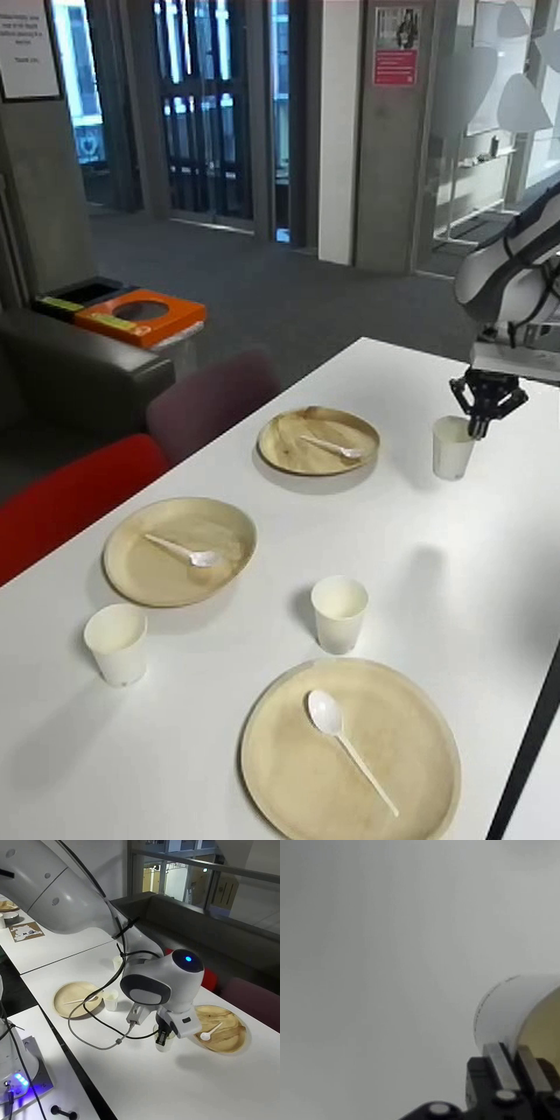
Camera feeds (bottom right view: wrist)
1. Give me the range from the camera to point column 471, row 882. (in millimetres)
337 millimetres
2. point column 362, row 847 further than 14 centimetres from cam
yep
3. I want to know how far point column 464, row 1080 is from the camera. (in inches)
14.2 inches
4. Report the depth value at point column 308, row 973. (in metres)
0.335 metres
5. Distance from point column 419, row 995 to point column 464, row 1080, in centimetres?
7.2 centimetres
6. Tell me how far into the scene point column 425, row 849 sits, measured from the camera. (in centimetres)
33.0 centimetres
